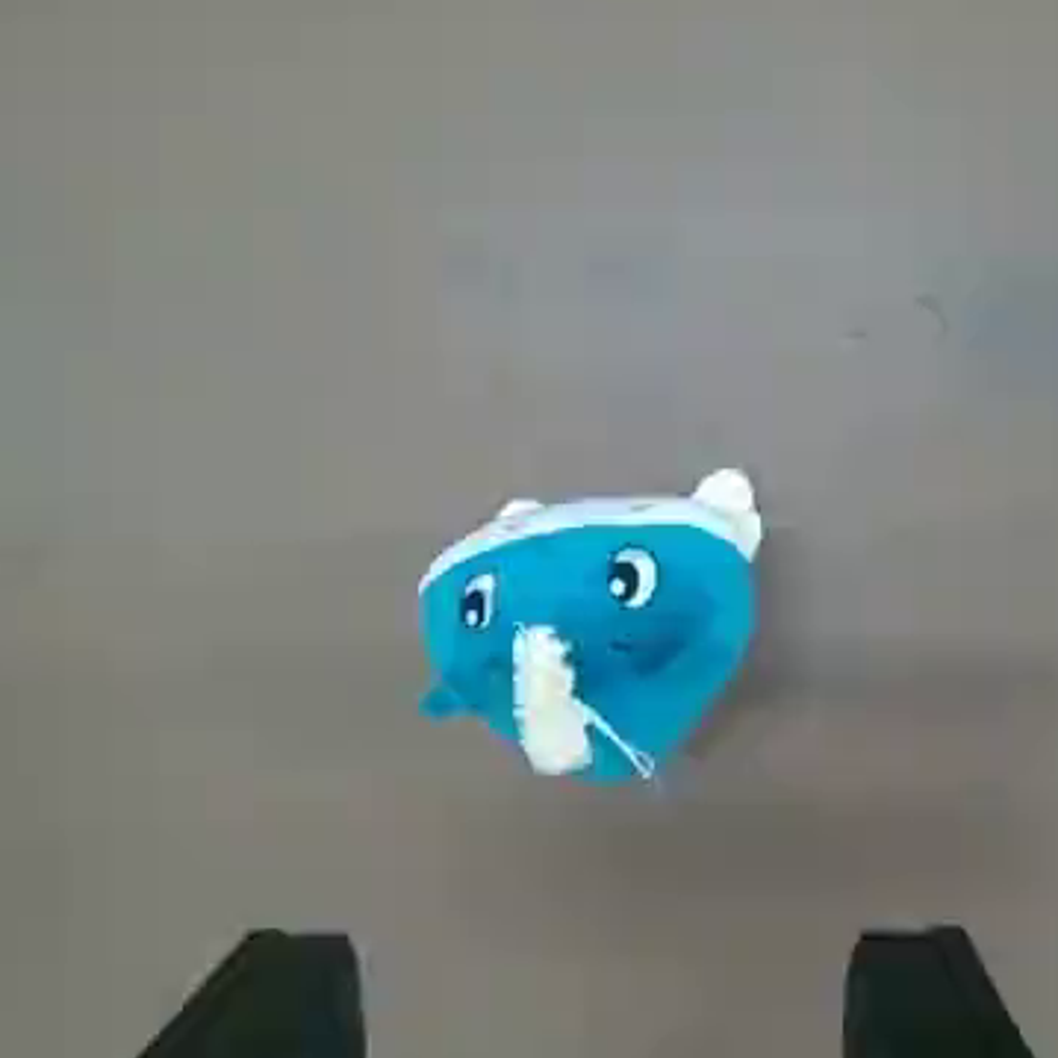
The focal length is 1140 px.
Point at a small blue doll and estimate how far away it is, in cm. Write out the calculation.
Pixel: (590, 623)
Endpoints: (424, 639), (754, 620)
Span in pixels = √((754 - 424)² + (639 - 620)²) = 331 px
Physical span ≈ 13.3 cm
Depth = focal length · physical span / span in pixels = 1140 · 13.3 / 331 = 45.8 cm
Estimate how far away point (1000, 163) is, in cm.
57.0
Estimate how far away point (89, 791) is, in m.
0.636
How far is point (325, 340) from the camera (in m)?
0.595
